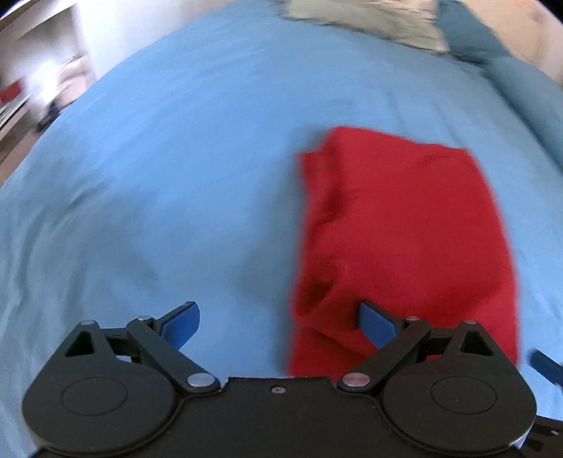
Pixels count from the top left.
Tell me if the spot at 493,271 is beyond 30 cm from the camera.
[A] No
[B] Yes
[A] No
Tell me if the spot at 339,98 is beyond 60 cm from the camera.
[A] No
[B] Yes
[A] No
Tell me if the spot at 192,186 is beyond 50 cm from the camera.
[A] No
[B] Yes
[A] No
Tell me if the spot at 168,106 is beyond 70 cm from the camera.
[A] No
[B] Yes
[A] No
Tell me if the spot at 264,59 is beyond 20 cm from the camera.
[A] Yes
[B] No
[A] Yes
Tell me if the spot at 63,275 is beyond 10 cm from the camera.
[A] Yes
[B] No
[A] Yes
